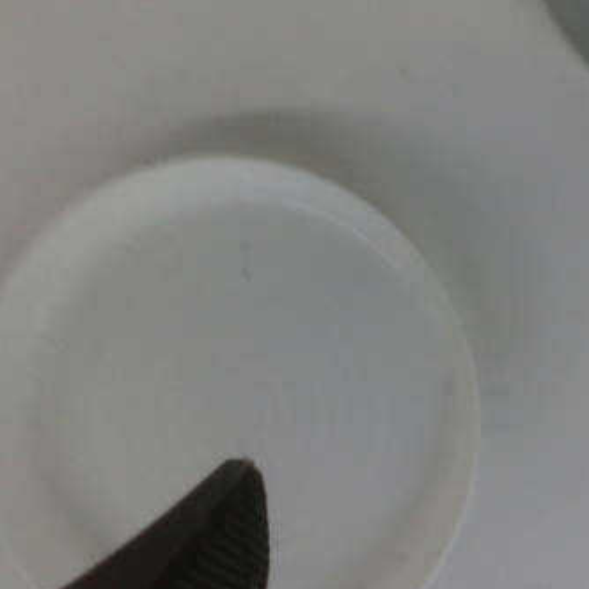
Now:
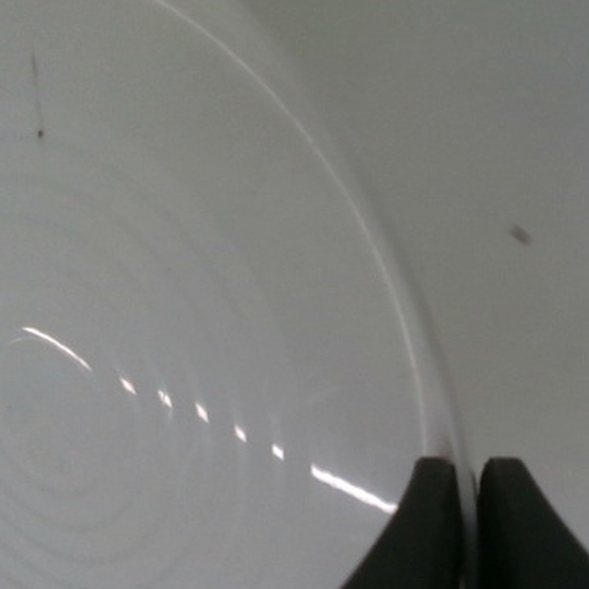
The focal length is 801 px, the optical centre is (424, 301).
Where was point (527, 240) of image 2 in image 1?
[160, 155]
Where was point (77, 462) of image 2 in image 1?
out of view
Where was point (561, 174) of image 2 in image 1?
[171, 105]
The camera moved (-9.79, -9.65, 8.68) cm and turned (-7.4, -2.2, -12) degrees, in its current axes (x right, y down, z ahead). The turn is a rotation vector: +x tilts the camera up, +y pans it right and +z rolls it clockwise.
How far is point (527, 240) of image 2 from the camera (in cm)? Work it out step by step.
Same point in image 1: (160, 155)
Lens distortion: small
With the camera's turn undone = (160, 155) rotated by (7.4, 2.2, 12) degrees = (232, -3)
Parallax in x = 232 - 527 = -295 px
Pixels from centre = 232 - 424 = -192 px
Depth = (focal length × move right - pixels from centre × move ahead) / parallax = (801 × (-9.79) - (-192) × 8.68) / (-295) = (-7841.79 - (-1666.56)) / (-295) = -6175.23 / (-295) = 20.9 cm
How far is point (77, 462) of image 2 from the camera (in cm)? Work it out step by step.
Same point in image 1: out of view, so can't triangulate
Depth by eye ≈ 15.1 cm
